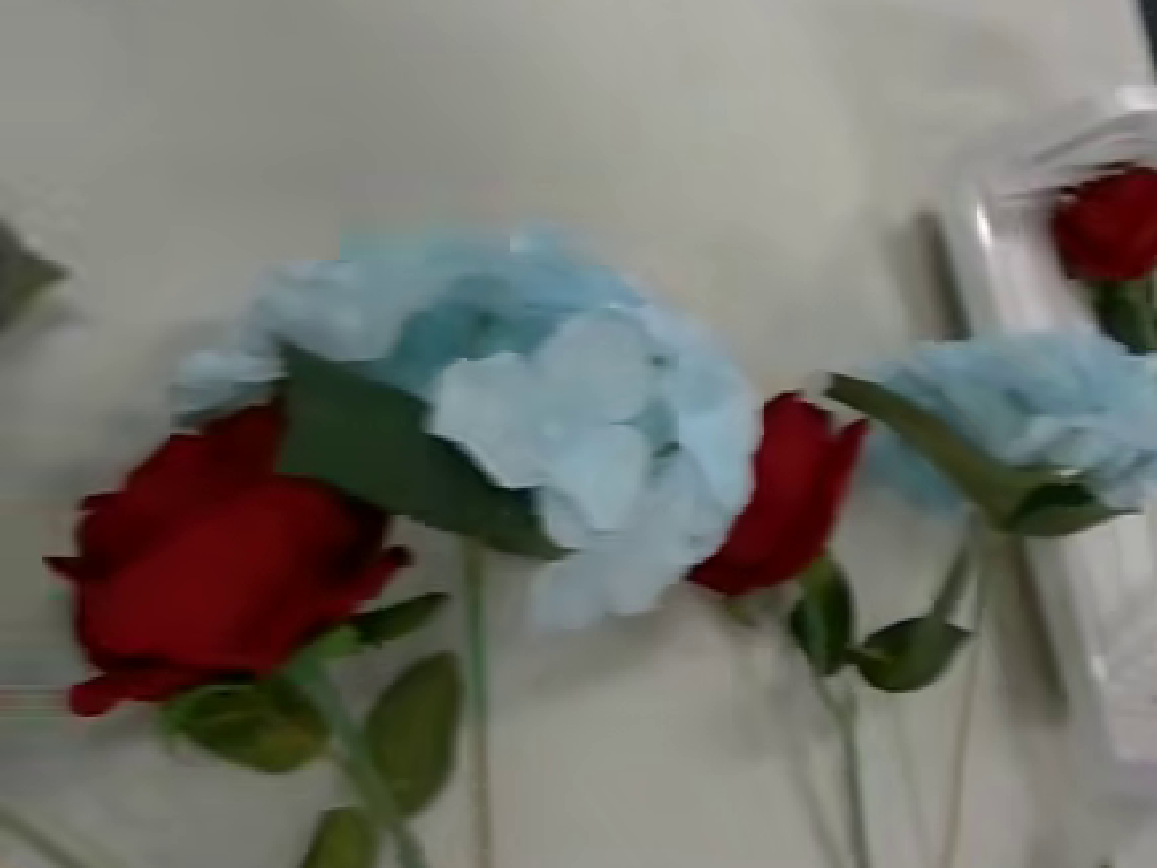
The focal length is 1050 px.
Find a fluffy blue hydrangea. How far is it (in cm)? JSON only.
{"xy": [630, 439], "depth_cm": 28.1}
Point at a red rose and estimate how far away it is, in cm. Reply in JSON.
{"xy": [205, 556], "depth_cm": 23.9}
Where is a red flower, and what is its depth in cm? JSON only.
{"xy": [1121, 226], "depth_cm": 63.4}
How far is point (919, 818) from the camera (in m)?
0.503
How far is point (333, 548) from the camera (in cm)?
25.9
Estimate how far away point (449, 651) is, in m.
0.330
